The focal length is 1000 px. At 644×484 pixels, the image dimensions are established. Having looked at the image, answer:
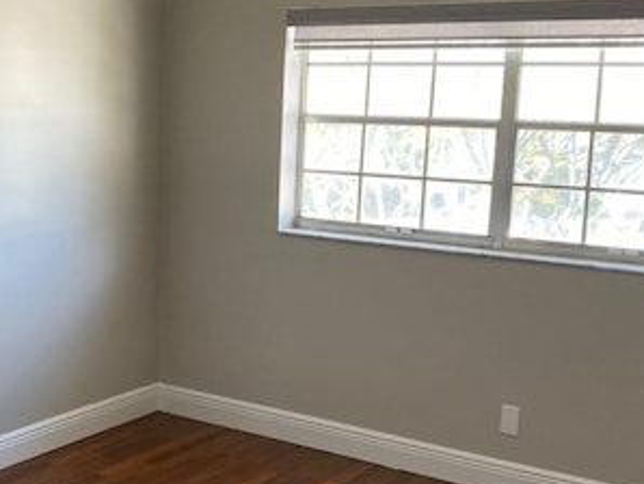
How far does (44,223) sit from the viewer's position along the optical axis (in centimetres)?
414

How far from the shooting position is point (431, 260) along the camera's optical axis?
4.25 m

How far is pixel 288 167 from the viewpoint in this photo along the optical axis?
4.57 meters

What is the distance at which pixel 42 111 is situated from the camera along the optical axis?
4049 millimetres

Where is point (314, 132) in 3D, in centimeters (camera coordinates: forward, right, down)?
(459, -4, -50)

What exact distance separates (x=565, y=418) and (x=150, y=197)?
83.9 inches

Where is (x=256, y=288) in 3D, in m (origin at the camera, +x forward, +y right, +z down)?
(4.66, -0.31, 0.22)

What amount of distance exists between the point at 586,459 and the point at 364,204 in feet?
4.61

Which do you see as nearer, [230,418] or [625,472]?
[625,472]

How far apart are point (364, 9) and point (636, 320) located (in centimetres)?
165

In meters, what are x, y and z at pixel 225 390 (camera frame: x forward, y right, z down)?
(4.82, -0.47, 0.72)

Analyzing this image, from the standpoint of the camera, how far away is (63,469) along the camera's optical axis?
4072 mm

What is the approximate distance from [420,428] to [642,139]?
147cm

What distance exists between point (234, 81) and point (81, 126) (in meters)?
0.76

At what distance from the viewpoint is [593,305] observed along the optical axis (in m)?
3.95

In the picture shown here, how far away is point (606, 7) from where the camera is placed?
3828mm

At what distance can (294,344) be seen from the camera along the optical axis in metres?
4.60

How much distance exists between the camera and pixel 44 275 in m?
4.18

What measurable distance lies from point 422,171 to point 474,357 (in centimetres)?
82
